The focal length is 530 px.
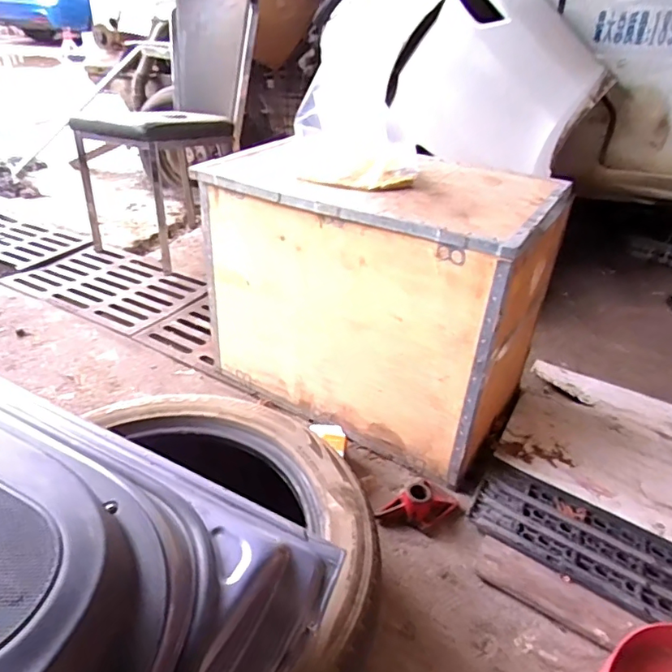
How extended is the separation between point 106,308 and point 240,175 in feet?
2.629

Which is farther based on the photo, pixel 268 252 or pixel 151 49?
pixel 151 49

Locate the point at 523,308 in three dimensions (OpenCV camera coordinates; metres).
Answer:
(0.380, -0.057, 1.073)

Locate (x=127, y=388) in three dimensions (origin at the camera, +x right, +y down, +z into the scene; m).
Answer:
(-0.521, 0.130, 1.316)

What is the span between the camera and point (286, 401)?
4.220ft

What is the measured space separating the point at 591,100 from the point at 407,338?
3.047 feet

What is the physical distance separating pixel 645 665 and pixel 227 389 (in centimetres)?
99.7

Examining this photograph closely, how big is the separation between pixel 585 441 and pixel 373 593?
680mm

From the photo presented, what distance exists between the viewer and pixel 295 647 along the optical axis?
560 millimetres

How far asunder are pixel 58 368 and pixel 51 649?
1125 millimetres

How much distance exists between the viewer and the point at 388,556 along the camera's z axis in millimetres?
953

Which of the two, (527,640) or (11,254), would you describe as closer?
(527,640)

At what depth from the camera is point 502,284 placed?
0.822 meters

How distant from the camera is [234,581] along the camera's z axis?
53.9 cm

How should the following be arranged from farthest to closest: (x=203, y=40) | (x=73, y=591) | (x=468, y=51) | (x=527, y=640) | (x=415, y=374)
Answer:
(x=203, y=40) → (x=468, y=51) → (x=415, y=374) → (x=527, y=640) → (x=73, y=591)

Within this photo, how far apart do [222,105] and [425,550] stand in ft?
5.257

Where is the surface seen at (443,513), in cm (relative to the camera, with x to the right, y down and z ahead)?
(20.6, 33.9, 101.0)

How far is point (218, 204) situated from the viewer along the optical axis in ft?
3.639

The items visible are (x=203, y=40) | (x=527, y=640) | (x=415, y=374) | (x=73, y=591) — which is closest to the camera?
(x=73, y=591)

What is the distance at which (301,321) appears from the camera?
112.8 centimetres

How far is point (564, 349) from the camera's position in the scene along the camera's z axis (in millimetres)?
1524

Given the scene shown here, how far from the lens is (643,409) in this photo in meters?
1.197

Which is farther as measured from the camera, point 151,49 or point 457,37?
point 151,49
